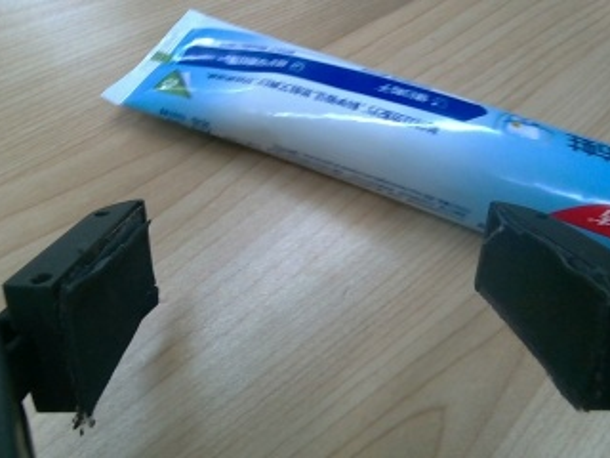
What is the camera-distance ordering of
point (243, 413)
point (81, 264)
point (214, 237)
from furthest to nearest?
point (214, 237)
point (243, 413)
point (81, 264)

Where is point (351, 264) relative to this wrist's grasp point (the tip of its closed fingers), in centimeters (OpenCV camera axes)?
(0.9, 0.9, 2.4)

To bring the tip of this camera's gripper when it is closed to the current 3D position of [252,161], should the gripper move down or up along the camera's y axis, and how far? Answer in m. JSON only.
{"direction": "up", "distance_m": 0.027}

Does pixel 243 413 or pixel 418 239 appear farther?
pixel 418 239

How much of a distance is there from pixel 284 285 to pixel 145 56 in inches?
4.09

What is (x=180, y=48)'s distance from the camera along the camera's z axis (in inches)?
6.20

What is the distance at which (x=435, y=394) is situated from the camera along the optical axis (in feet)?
0.395

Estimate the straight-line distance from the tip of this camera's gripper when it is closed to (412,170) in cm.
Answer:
3.7

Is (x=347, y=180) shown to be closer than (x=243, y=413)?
No

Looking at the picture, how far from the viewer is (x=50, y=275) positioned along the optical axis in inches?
2.62

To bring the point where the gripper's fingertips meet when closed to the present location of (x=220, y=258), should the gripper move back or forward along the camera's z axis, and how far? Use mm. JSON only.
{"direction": "forward", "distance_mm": 20}

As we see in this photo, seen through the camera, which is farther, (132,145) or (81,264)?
(132,145)

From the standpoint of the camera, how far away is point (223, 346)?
120 mm

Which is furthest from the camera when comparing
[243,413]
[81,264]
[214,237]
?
[214,237]

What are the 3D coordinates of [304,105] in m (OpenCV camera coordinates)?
(0.000, -0.039, 0.132)

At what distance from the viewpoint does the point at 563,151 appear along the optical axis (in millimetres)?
121

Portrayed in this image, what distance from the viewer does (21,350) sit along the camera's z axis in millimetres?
65

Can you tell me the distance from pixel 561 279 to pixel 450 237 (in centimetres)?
6.9

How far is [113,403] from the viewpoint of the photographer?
0.109 metres

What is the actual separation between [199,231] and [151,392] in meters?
0.050

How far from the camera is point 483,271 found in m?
0.100

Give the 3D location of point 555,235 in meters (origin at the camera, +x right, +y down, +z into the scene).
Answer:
(0.049, 0.001, 0.082)

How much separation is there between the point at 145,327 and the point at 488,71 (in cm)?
17.5

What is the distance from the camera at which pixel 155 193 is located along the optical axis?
0.140m

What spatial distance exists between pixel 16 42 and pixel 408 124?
161 millimetres

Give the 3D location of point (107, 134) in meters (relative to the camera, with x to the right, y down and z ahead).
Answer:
(-0.072, -0.035, 0.148)
